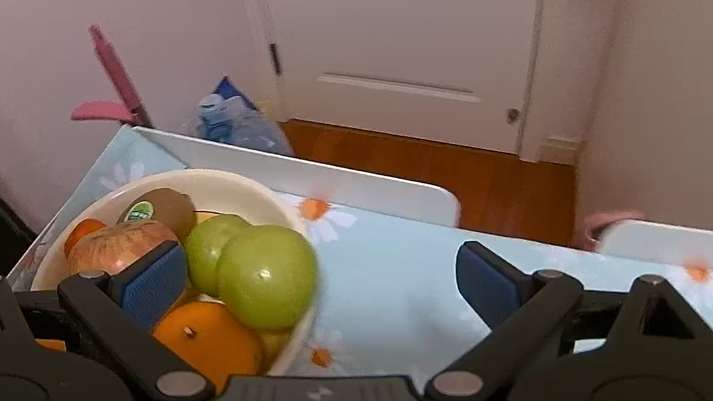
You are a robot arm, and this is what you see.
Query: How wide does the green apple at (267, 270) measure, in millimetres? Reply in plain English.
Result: The physical width of the green apple at (267, 270) comes out to 52 mm.
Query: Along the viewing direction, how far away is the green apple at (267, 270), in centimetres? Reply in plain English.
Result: The z-distance from the camera to the green apple at (267, 270) is 22.6 cm.
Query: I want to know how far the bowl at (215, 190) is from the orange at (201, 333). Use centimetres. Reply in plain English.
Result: The bowl at (215, 190) and the orange at (201, 333) sit about 13.3 cm from each other.
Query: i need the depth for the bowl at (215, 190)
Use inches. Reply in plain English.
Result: The camera sees the bowl at (215, 190) at a depth of 13.4 in.
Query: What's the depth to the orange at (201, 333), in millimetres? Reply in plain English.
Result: The orange at (201, 333) appears at a camera distance of 222 mm.
